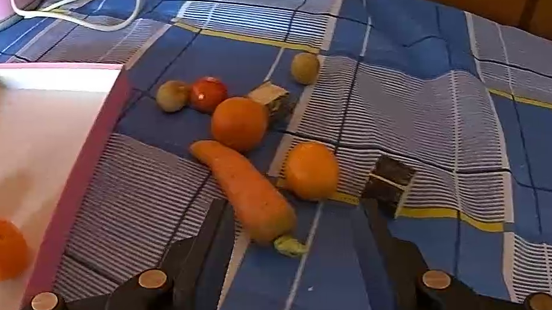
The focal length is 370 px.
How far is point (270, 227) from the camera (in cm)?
19.8
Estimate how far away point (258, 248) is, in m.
0.209
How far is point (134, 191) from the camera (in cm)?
23.3
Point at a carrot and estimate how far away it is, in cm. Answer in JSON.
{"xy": [263, 209], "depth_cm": 20.3}
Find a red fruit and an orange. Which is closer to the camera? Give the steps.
Red fruit: pixel (209, 89), depth ≈ 29.0 cm
Orange: pixel (5, 253), depth ≈ 15.5 cm
Compare the depths: 15.5 < 29.0
Answer: orange
